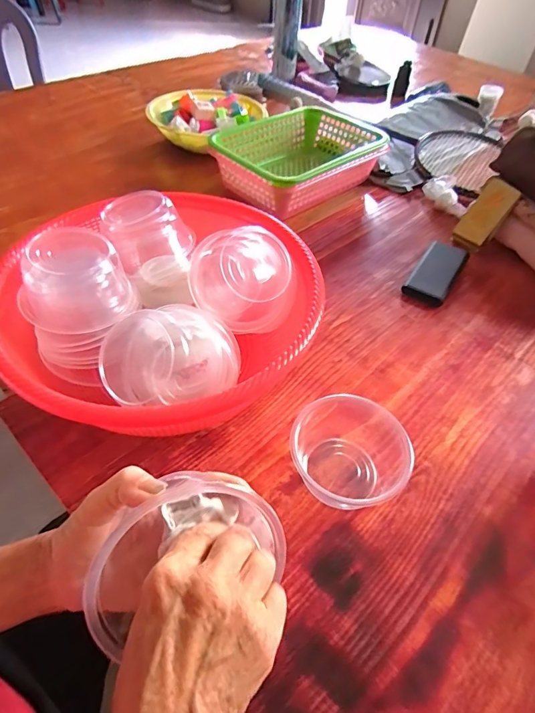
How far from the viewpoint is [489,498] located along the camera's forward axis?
17.17 inches

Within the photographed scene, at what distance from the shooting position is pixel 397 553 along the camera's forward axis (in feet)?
1.305

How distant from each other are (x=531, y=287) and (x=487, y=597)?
1.580ft

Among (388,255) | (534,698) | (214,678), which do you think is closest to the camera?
(214,678)

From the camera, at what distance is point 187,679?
19.9 cm

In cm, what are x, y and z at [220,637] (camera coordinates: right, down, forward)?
(-2.4, 14.2, 21.2)

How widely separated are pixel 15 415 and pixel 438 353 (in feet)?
1.726

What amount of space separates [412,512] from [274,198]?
0.533 m

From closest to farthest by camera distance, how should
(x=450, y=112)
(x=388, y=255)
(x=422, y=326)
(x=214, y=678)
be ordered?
(x=214, y=678) → (x=422, y=326) → (x=388, y=255) → (x=450, y=112)

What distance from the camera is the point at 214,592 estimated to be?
0.217 meters

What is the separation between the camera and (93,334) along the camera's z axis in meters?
0.429

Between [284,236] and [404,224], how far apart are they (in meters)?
0.333

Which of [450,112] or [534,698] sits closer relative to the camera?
[534,698]

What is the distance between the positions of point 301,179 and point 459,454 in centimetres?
48.3

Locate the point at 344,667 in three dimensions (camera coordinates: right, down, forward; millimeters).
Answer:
(62, 252, 339)

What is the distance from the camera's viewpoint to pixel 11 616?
0.275 m

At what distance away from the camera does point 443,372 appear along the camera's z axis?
54.5 cm

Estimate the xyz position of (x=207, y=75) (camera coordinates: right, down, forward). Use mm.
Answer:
(-190, -893, 1333)

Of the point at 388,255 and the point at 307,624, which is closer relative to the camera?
the point at 307,624

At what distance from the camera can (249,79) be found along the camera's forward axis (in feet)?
3.701

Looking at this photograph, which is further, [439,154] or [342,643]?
[439,154]

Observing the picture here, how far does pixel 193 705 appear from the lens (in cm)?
19.4

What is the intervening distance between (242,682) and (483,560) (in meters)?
0.286
